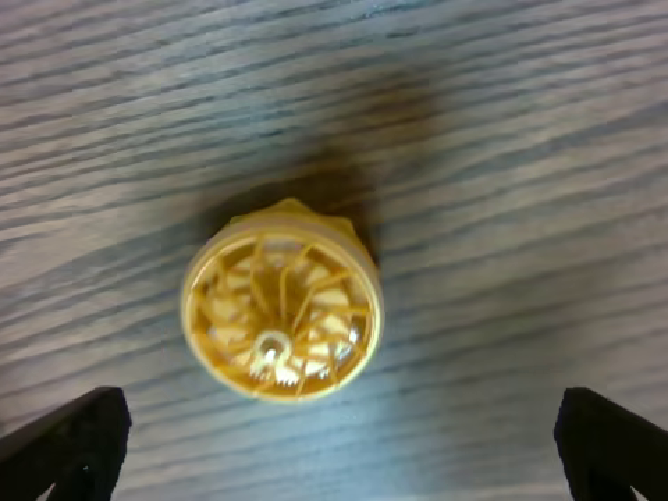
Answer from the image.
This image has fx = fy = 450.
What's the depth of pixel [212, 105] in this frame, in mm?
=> 118 millimetres.
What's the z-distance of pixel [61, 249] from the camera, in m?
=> 0.134 metres.
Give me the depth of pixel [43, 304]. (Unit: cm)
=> 14.0 centimetres.
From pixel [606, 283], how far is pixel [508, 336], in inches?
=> 1.3 inches.
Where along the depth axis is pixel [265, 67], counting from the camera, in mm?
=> 115 millimetres.
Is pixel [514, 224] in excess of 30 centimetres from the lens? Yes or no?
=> No.
